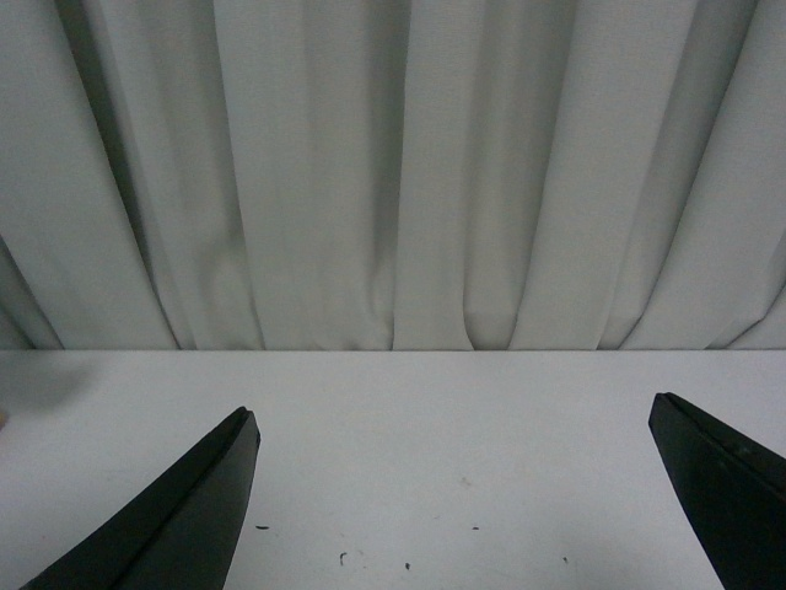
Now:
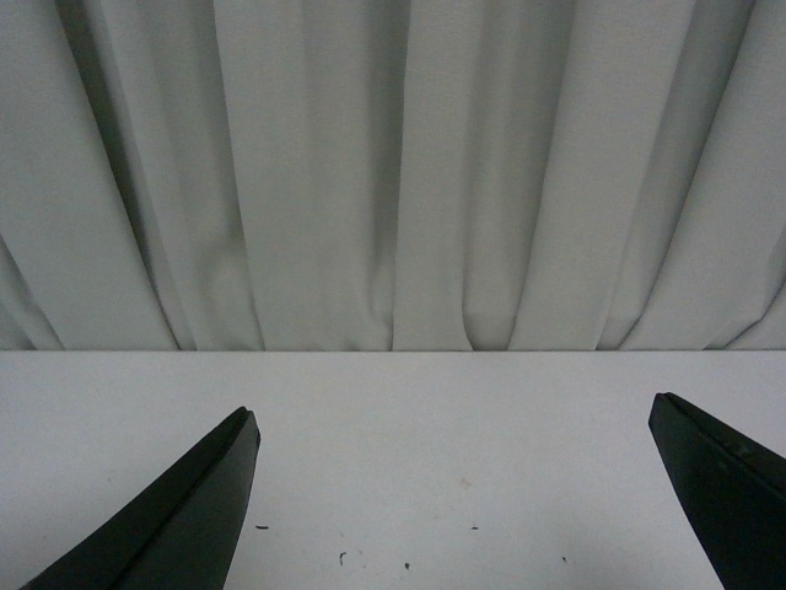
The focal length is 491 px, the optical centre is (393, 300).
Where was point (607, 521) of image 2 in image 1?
[608, 521]
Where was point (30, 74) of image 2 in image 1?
[29, 72]
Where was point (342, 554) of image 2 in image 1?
[342, 555]
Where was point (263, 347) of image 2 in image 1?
[263, 346]
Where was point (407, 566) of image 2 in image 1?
[407, 566]
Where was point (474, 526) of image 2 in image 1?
[475, 527]
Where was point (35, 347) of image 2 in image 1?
[34, 346]
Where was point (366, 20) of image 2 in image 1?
[367, 18]
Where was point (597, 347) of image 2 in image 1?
[598, 346]
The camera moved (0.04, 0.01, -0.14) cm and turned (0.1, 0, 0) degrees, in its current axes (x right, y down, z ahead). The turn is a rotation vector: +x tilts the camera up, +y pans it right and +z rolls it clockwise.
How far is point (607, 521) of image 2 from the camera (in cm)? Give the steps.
In image 1: (608, 521)
Lens distortion: small
Without the rotation = (608, 521) rotated by (-0.1, 0, 0) degrees = (608, 522)
Disparity in x = 608 - 607 = 1 px, too small to triangulate
Estimated depth ≈ 36.6 cm
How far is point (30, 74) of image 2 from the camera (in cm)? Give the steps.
In image 1: (29, 72)
Lens distortion: small
Without the rotation = (29, 72) rotated by (-0.1, 0, 0) degrees = (29, 73)
Disparity in x = 29 - 30 = -1 px, too small to triangulate
Estimated depth ≈ 37.1 cm
